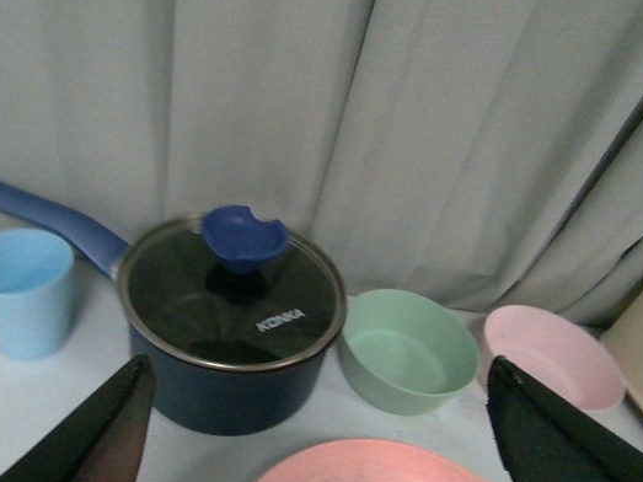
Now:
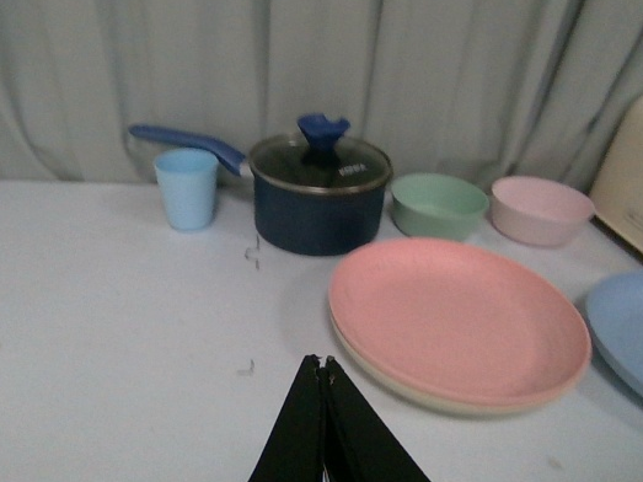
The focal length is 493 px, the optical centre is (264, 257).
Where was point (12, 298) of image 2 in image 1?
out of view
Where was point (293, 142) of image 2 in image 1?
[201, 235]
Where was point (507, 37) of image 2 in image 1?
[547, 121]
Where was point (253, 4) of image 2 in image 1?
[147, 10]
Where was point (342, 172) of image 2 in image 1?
[263, 327]
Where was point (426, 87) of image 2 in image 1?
[414, 177]
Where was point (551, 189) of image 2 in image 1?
[559, 327]
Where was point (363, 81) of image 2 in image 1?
[320, 156]
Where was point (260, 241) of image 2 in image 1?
hidden
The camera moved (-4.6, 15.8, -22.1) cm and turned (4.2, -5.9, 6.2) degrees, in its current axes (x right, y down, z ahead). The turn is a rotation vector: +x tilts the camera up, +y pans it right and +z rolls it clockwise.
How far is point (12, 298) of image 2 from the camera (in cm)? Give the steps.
In image 1: out of view, so can't triangulate
Depth by eye ~ 50.8 cm
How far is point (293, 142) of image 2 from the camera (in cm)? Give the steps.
In image 1: (201, 235)
Lens distortion: small
Without the rotation = (201, 235) rotated by (-4.2, 5.9, -6.2) degrees = (252, 275)
Disparity in y = 275 - 142 = 133 px
Pixels from centre = 275 - 257 = 18 px
Depth = (focal length * move down - pixels from centre * move ahead) / disparity = (493 * 15.8 - 18 * (-22.1)) / 133 = (7789.4 - (-397.8)) / 133 = 8187.2 / 133 = 61.6 cm
